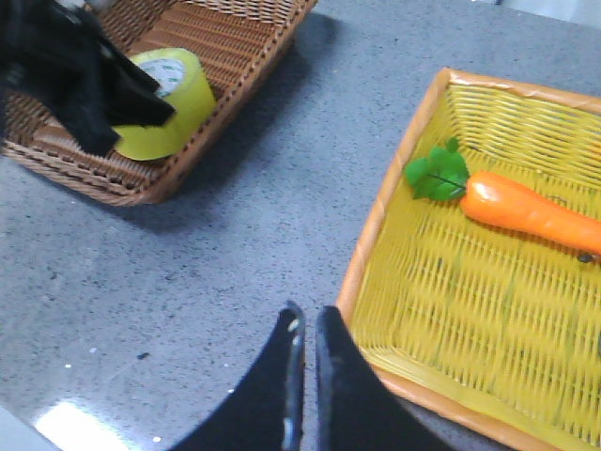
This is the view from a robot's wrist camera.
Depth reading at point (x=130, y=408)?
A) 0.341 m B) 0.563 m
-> A
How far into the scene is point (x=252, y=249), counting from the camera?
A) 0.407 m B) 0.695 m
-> A
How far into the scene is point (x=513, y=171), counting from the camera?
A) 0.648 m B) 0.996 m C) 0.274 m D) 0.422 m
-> D
